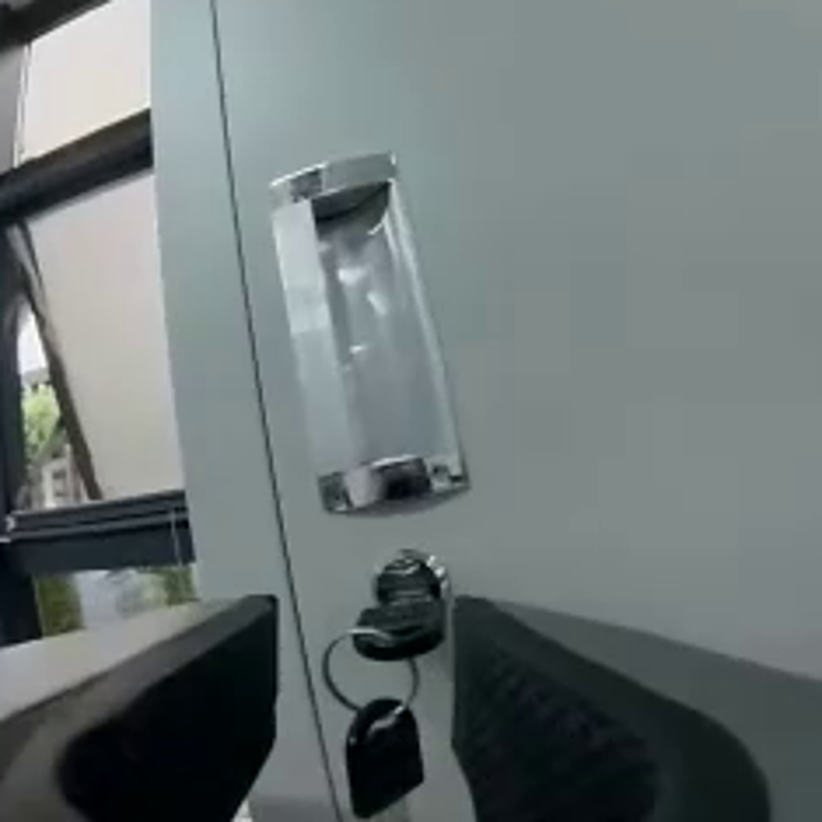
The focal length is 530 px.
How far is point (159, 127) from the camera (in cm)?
18.8
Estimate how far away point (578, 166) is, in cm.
14.9
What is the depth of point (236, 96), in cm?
18.1
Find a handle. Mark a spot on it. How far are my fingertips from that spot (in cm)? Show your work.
Where the fingertips would meet: pixel (320, 589), depth ≈ 10.7 cm
Handle: pixel (372, 334), depth ≈ 15.3 cm
Forward = object depth - fingertip depth = 15.3 - 10.7 = 4.6 cm
Right of the fingertips ≈ 1.3 cm
Down from the fingertips ≈ -5.5 cm
Straight-line distance = √(forward² + right² + down²) = √(4.6² + 1.3² + (-5.5)²) = 7.3 cm
